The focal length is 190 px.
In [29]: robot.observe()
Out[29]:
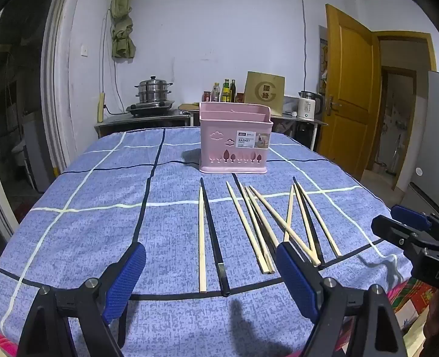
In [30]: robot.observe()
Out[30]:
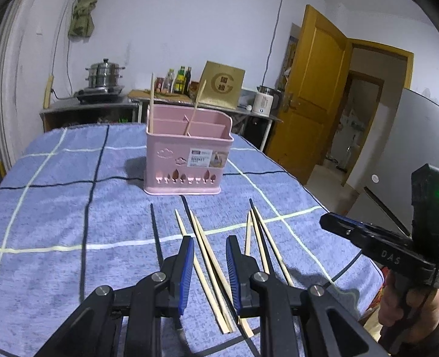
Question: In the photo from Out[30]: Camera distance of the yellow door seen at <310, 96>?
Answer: 152.0 cm

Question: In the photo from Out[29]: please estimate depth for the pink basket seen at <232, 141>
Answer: 36.4 cm

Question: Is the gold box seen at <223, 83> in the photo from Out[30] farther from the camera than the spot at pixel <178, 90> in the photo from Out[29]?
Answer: No

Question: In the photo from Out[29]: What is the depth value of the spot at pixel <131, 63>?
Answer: 138.7 cm

